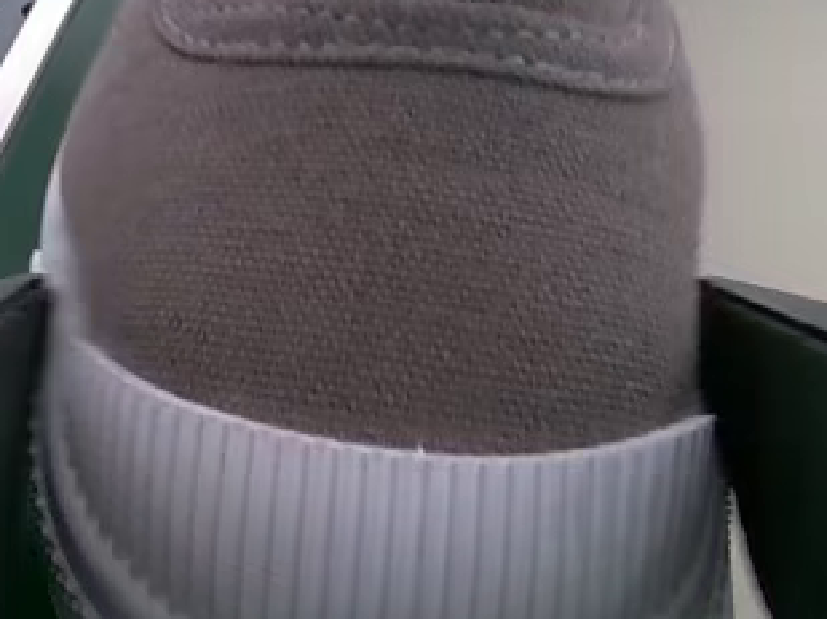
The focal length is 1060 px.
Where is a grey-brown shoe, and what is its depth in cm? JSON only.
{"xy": [386, 194], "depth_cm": 8.2}
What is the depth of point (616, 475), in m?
0.08
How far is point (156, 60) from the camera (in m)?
0.09
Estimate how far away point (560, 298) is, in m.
0.08
